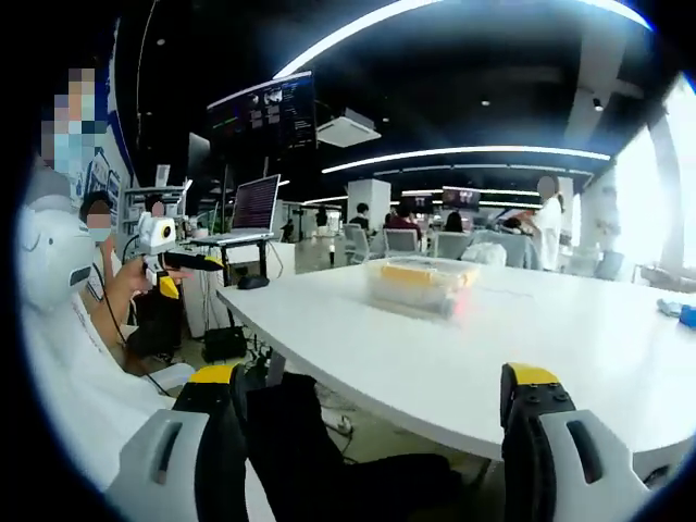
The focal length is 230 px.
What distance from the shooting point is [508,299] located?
0.546m

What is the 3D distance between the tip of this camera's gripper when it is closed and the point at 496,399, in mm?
171

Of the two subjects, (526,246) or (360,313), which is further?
(526,246)

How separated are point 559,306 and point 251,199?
1232 millimetres

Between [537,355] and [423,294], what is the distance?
0.258 metres

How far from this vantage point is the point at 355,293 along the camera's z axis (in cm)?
60.6

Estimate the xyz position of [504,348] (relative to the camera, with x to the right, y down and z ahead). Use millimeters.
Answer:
(214, 131, 300)

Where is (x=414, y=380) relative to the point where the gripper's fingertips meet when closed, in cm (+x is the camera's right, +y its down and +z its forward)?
(4.4, 8.0, 11.7)

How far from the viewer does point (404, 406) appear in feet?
0.656

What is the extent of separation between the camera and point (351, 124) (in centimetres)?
314.8

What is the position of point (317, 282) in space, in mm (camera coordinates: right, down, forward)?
(-159, 53, 711)

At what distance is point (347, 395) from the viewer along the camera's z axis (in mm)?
233

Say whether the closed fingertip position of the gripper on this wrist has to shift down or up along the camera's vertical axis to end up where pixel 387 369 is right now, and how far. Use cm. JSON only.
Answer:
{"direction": "down", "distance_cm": 7.5}

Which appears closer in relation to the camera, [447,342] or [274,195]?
[447,342]

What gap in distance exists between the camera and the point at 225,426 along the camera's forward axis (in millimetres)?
53

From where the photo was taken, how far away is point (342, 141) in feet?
12.678

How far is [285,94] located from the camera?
0.726m

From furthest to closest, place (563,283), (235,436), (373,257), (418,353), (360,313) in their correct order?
1. (373,257)
2. (563,283)
3. (360,313)
4. (418,353)
5. (235,436)

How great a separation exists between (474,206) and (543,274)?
2.756 m

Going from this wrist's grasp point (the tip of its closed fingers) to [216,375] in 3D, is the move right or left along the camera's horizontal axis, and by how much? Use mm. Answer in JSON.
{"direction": "left", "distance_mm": 78}

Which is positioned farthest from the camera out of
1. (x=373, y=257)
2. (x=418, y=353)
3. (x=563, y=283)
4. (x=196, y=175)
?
(x=373, y=257)

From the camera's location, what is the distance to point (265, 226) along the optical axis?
865mm

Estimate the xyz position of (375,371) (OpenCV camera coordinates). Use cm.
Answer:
(1.0, 13.1, 26.3)

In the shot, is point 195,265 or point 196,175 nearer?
point 195,265

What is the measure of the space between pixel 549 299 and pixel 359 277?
25.02 inches

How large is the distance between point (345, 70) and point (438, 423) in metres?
3.107

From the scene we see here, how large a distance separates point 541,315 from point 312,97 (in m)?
1.063
